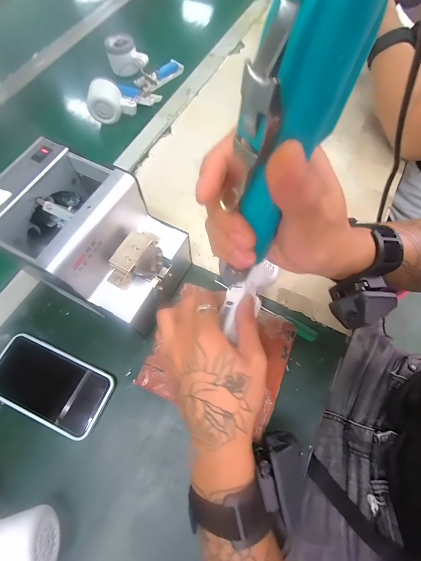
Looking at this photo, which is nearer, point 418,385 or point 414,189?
point 418,385

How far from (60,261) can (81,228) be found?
3.5 centimetres

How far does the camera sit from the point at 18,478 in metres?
0.28

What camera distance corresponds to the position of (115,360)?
337 millimetres

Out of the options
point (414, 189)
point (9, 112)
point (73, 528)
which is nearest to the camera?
point (73, 528)

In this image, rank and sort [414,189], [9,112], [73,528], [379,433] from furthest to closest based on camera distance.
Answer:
[9,112], [414,189], [379,433], [73,528]

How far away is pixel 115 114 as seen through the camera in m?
0.48

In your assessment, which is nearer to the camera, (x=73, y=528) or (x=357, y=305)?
(x=357, y=305)

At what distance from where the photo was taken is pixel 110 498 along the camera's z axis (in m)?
0.28

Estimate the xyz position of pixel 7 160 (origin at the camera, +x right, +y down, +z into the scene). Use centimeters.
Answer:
(-60.9, -35.9, 79.5)

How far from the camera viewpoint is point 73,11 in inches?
41.47

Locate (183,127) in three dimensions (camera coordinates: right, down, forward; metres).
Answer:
(-0.051, -0.285, 0.498)

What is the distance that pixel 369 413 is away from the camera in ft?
1.35

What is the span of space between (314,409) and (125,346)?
0.24 m

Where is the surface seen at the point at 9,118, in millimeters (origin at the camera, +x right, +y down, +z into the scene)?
(-574, -463, 757)

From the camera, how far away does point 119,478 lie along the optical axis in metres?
0.28

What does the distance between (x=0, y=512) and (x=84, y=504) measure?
81 mm

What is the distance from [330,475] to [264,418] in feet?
0.78

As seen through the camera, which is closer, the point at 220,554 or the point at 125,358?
the point at 220,554

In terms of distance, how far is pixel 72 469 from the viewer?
0.924ft

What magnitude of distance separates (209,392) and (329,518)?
1.128ft

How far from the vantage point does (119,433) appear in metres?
0.30

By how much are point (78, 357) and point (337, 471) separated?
406 mm
